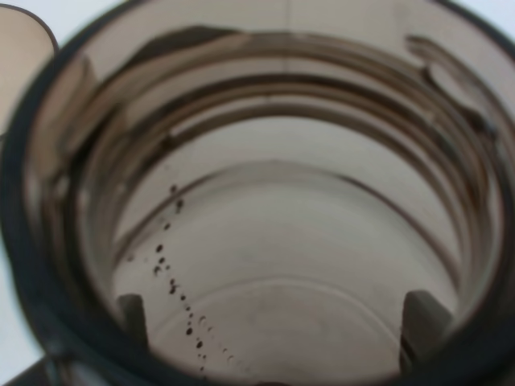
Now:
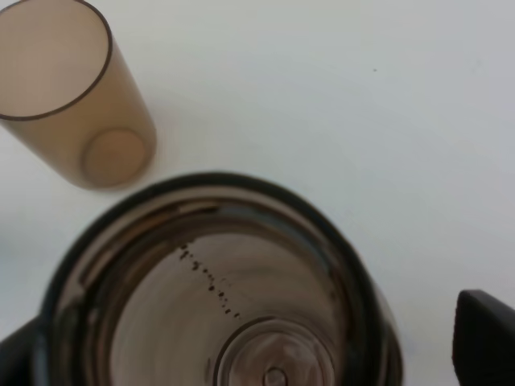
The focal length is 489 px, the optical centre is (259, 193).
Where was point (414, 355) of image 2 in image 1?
out of view
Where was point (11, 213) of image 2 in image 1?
out of view
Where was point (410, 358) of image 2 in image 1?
out of view
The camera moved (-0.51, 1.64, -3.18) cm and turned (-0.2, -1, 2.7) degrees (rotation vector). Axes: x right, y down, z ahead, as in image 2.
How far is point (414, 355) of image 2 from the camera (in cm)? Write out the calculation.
Same point in image 1: out of view, so can't triangulate
Estimated depth: about 27.9 cm
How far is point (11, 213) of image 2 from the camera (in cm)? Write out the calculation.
Same point in image 1: out of view, so can't triangulate
Estimated depth: about 30.9 cm
